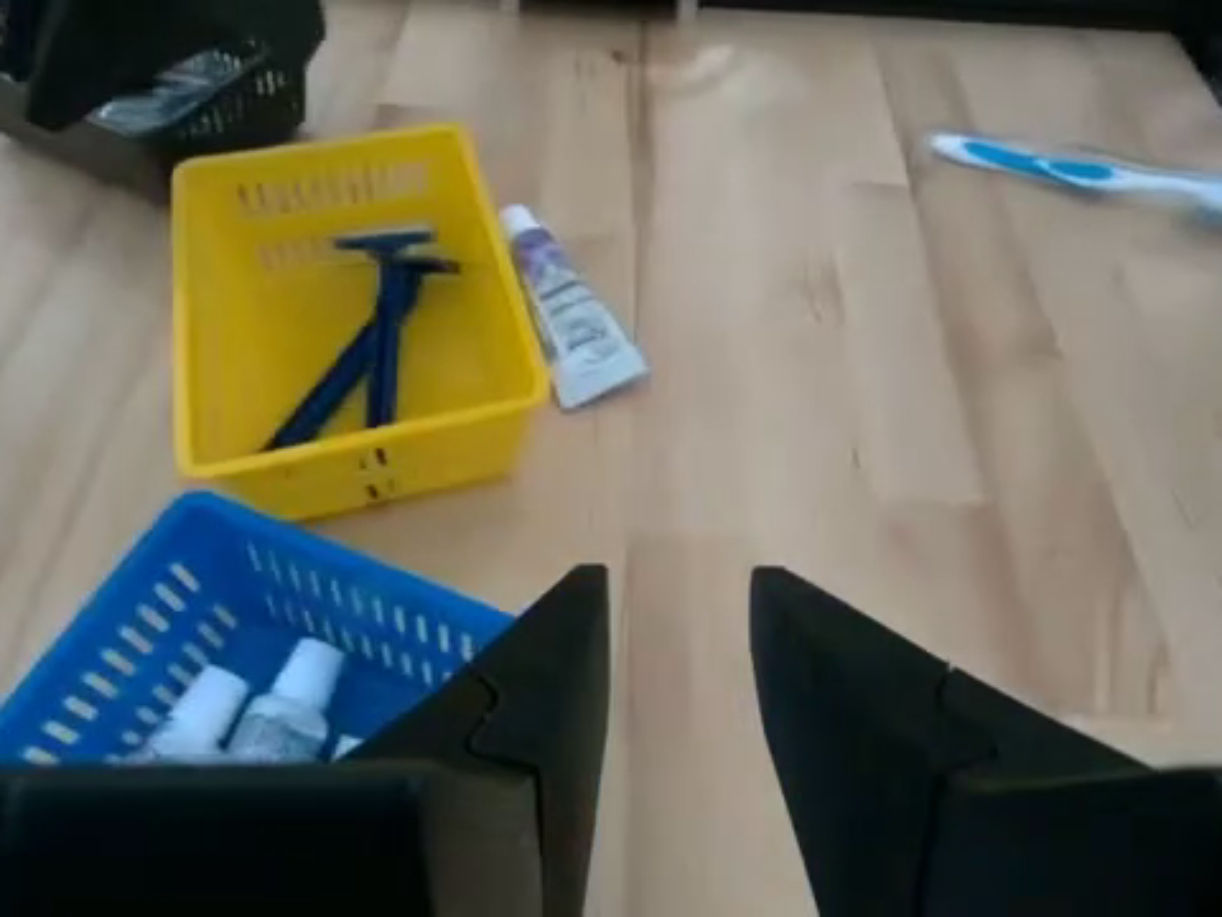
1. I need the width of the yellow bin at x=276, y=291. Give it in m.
0.113 m
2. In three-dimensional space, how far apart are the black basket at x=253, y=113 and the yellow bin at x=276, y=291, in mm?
95 mm
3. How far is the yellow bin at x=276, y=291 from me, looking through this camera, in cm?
35.0 cm
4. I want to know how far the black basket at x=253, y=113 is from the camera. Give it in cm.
37.7 cm
